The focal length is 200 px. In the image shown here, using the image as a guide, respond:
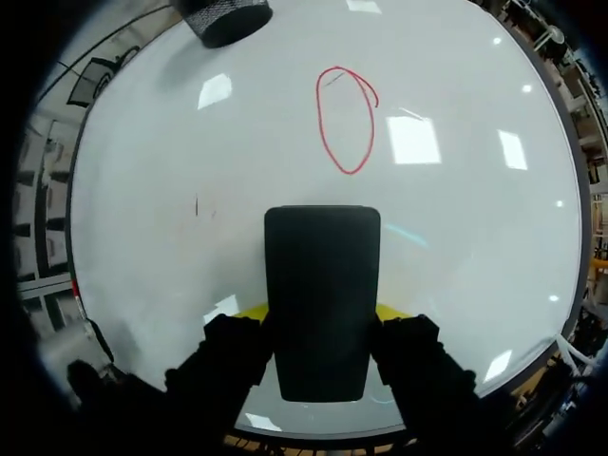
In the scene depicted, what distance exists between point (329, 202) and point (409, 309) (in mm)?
83

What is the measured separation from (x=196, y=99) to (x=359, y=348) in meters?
0.211

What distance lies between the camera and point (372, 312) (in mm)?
85

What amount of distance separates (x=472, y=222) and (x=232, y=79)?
0.206 m

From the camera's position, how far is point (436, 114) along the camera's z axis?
0.339 feet

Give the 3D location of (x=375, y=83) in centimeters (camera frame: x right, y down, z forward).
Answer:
(4.0, -9.9, 10.7)

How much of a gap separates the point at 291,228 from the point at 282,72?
11.8cm

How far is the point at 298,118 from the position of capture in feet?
0.368

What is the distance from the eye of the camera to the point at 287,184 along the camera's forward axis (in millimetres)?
114

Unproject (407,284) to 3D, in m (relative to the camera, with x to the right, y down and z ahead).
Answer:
(0.054, 0.034, 0.109)

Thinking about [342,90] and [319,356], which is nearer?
[319,356]

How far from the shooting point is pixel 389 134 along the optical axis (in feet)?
0.352

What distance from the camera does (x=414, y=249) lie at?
0.355 ft

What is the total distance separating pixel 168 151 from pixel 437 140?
7.94 inches

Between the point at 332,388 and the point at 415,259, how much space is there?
0.089m

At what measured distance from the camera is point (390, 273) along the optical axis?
0.110 meters

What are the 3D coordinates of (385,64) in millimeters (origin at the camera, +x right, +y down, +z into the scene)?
(50, -122, 105)

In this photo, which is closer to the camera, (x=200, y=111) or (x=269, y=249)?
(x=269, y=249)

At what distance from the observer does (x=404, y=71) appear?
0.341 feet

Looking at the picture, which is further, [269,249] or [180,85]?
[180,85]

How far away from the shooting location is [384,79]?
4.17 inches
